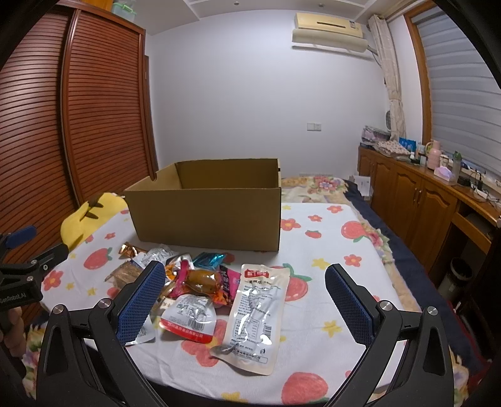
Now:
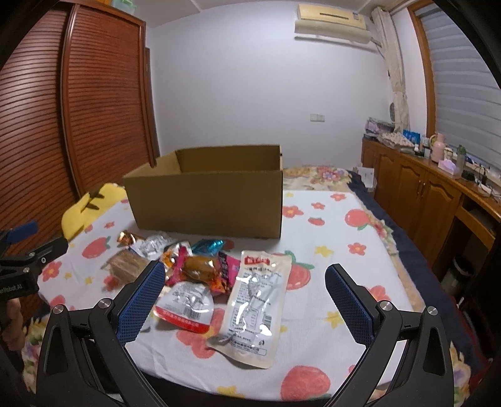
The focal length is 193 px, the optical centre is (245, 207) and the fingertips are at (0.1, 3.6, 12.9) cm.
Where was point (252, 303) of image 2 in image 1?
[253, 314]
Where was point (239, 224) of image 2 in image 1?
[239, 237]
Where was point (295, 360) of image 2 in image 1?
[294, 367]
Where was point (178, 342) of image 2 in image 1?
[184, 352]
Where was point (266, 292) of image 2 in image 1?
[266, 304]
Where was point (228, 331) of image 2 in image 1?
[231, 341]
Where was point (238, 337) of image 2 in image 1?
[240, 346]
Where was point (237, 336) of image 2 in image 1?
[239, 346]
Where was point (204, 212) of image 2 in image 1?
[205, 226]
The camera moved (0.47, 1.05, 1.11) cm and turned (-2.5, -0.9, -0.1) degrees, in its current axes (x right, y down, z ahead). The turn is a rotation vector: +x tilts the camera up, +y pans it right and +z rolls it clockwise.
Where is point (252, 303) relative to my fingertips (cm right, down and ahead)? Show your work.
In image 1: (253, 314)
Lens distortion: too large to triangulate
Depth by eye ≈ 20.1 cm
Right of the camera ≈ 0.8 cm
Down from the camera ≈ 10.9 cm
Offset = (right, down, depth) − fingertips = (0.8, 10.9, 20.1) − (0.1, 3.6, 12.9) = (0.7, 7.3, 7.2) cm
Would closing now pinch that exact spot? no
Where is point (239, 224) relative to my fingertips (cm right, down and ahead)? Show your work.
In image 1: (239, 237)
Lens distortion: small
With the camera's turn undone = (239, 237) rotated by (2.5, 0.9, 0.1) degrees = (242, 228)
Parallax in y = 228 − 224 = 4 px, too small to triangulate
Depth by eye ≈ 32.5 cm
Right of the camera = (x − centre x) × depth / focal length = (239 − 245) × 32.5 / 193 = -1.0 cm
Down from the camera = (y − centre y) × depth / focal length = (224 − 207) × 32.5 / 193 = 2.9 cm
Offset = (right, down, depth) − fingertips = (-1.0, 2.9, 32.5) − (0.1, 3.6, 12.9) = (-1.1, -0.7, 19.6) cm
Would closing now pinch that exact spot? no
